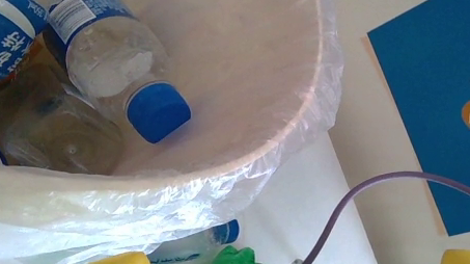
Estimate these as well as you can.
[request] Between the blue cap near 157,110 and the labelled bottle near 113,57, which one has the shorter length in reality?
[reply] The blue cap
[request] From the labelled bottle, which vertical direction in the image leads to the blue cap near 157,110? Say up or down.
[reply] Down
